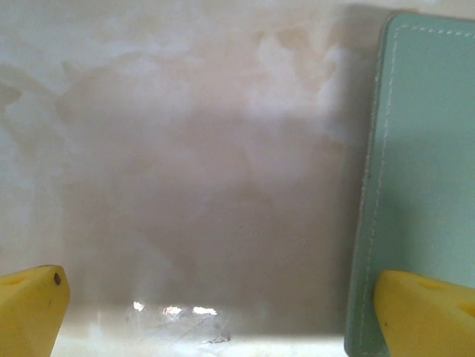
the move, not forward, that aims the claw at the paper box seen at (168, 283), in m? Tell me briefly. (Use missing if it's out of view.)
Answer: missing
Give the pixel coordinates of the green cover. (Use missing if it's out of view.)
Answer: (424, 176)
